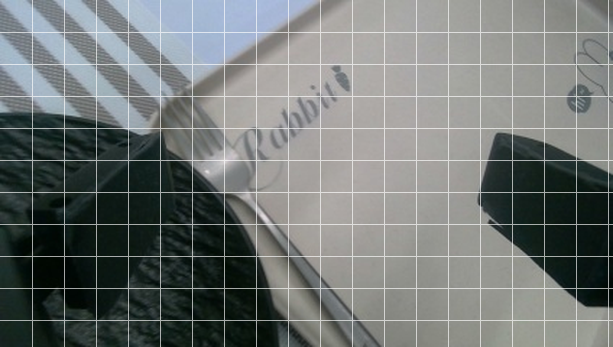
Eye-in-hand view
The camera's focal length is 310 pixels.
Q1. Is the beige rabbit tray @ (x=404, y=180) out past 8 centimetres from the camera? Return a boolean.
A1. True

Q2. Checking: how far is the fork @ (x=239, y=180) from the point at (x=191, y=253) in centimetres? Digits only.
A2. 4.6

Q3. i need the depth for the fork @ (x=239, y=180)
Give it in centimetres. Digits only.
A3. 16.6

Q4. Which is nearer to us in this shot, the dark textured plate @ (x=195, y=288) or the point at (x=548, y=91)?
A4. dark textured plate @ (x=195, y=288)

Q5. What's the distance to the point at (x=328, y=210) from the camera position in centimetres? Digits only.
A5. 17.0

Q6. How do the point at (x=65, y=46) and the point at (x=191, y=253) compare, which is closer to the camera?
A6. point at (x=191, y=253)

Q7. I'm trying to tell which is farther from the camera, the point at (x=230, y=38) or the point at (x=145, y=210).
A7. point at (x=230, y=38)

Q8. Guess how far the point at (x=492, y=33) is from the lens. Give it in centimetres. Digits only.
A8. 24.5

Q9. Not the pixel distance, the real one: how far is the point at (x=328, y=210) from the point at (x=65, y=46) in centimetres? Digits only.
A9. 17.5

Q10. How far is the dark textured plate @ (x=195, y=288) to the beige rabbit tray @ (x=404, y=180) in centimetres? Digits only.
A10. 12.5

